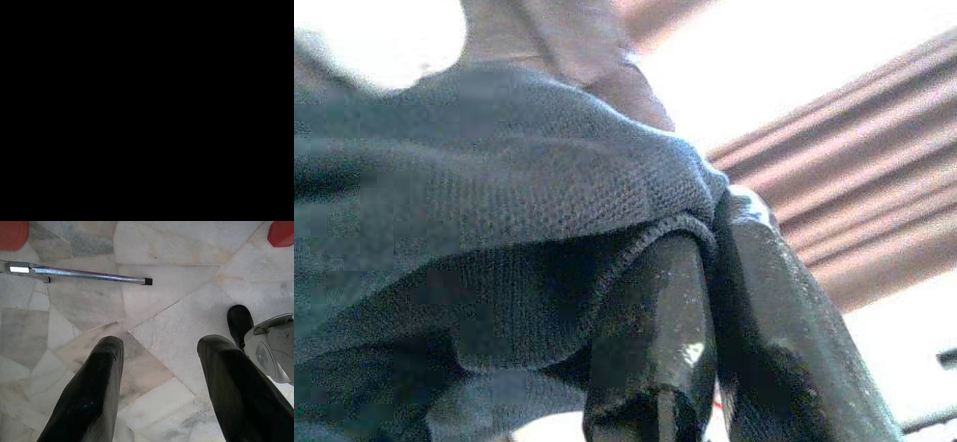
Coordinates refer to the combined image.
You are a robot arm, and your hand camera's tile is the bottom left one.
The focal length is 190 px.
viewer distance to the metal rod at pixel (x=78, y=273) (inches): 18.7
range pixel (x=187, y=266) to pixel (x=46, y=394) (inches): 32.0
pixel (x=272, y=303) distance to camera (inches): 23.1
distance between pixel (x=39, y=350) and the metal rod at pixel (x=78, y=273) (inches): 19.7
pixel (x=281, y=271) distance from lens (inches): 22.3
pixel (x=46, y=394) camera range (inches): 33.4
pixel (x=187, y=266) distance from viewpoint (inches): 24.1
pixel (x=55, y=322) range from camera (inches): 29.7
